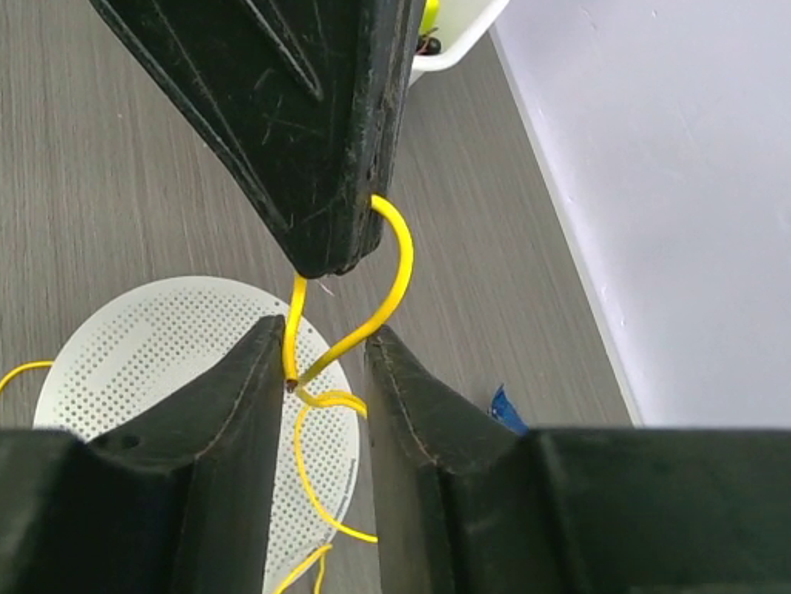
forward gap from fingertips along the gripper's pointing direction to the white perforated spool at column 151, row 340: 11.7 cm
the white perforated spool at column 151, row 340 lateral side vs the fingertips: left
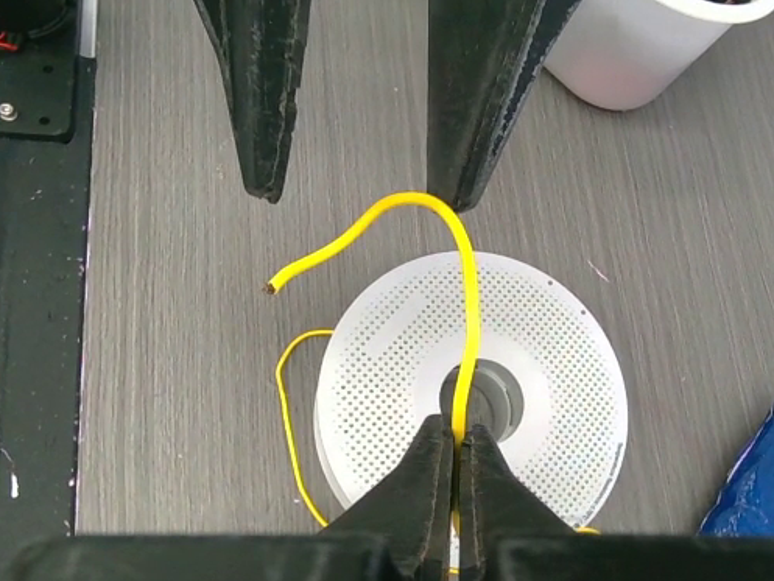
forward gap from fingertips along the gripper's pointing direction to the white perforated spool at column 394, row 346: 16.2 cm
the white perforated spool at column 394, row 346 lateral side vs the fingertips: left
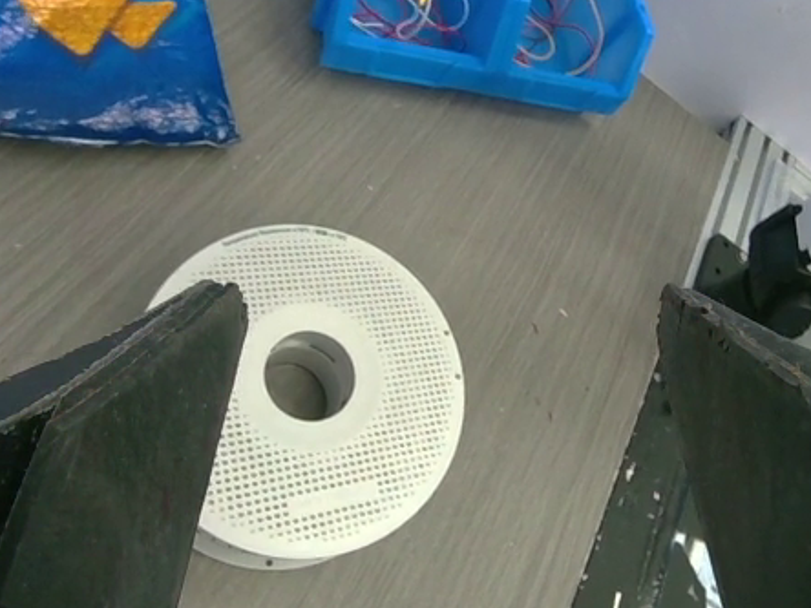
forward gap from fingertips along the gripper's pointing direction to the translucent white round plastic spool at column 305, row 493: 4.9 cm
the translucent white round plastic spool at column 305, row 493 lateral side vs the fingertips: left
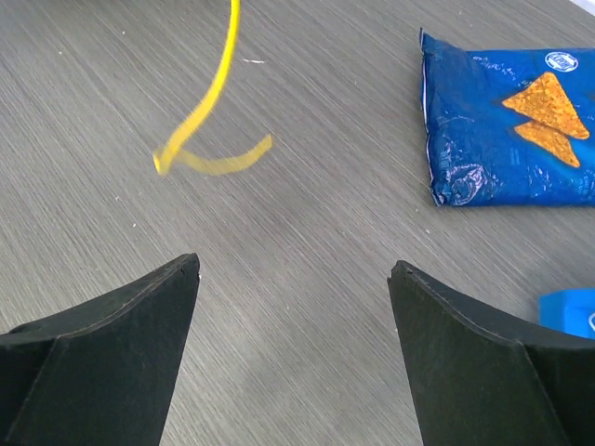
forward gap from fingertips along the gripper's pointing direction to the blue bin at column 567, row 310: 3.0 cm
the blue bin at column 567, row 310 lateral side vs the fingertips: right
